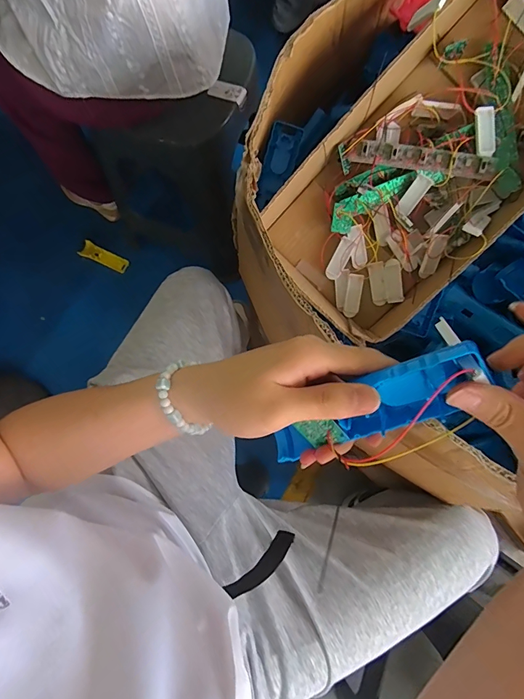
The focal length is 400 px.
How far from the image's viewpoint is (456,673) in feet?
0.855

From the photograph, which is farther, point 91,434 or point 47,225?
point 47,225

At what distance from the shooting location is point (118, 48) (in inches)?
21.98

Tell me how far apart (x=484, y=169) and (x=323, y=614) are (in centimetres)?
53.9

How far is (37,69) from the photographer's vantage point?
62.5 centimetres

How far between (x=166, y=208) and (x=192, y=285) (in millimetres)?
644

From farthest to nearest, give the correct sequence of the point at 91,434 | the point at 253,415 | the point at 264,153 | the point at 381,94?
the point at 264,153, the point at 381,94, the point at 91,434, the point at 253,415

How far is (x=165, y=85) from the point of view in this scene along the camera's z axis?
2.080 ft

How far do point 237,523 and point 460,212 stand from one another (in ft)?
1.534

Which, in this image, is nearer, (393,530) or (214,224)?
(393,530)

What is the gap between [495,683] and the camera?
237 mm

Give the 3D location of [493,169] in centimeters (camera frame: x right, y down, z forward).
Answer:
(26.3, -20.5, 44.9)

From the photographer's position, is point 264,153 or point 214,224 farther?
point 214,224

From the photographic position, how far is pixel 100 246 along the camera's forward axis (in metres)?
1.204

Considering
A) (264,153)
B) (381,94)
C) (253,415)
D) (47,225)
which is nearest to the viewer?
(253,415)

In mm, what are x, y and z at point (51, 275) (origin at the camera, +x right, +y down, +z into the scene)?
(-658, -230, 1235)

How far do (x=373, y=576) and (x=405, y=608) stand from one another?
0.166 ft

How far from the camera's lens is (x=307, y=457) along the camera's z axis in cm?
27.6

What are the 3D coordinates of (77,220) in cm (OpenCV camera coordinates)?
(-57.4, -40.1, 122.8)

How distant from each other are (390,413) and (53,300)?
4.059 feet

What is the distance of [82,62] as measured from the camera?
22.61 inches

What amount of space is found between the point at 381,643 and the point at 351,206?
0.527 m

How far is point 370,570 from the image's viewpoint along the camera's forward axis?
1.600 ft
